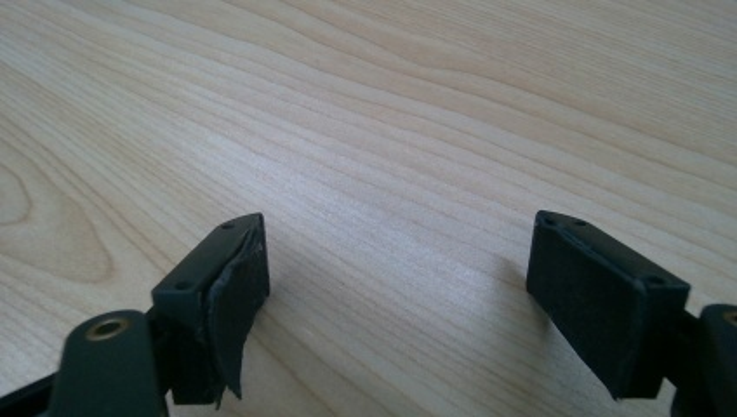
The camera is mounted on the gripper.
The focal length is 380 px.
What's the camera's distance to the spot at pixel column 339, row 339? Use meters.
0.099 m
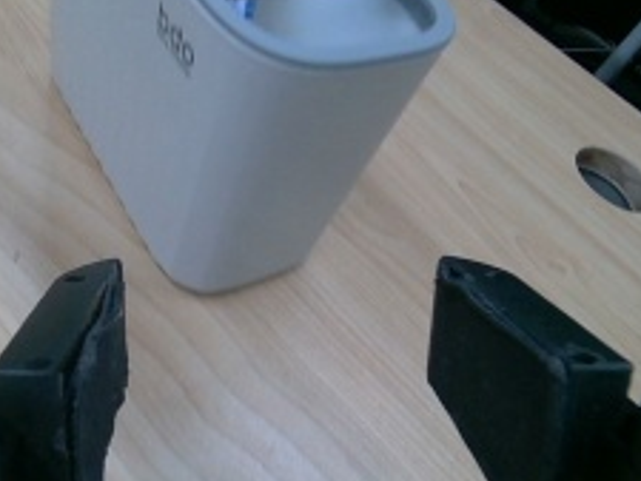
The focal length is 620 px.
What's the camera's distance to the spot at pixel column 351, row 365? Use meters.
0.239 m
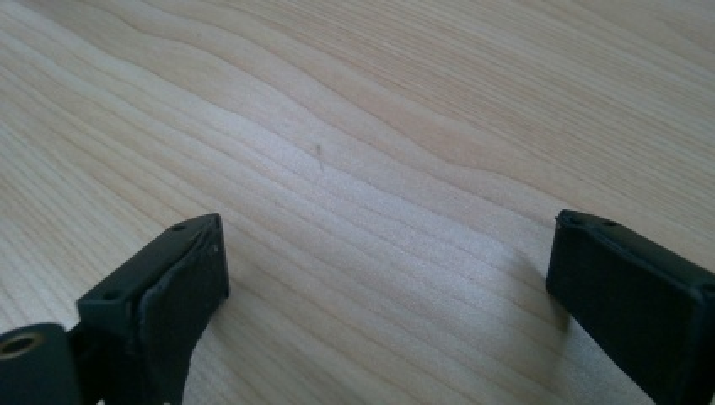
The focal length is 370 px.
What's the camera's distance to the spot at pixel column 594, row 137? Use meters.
0.124 m
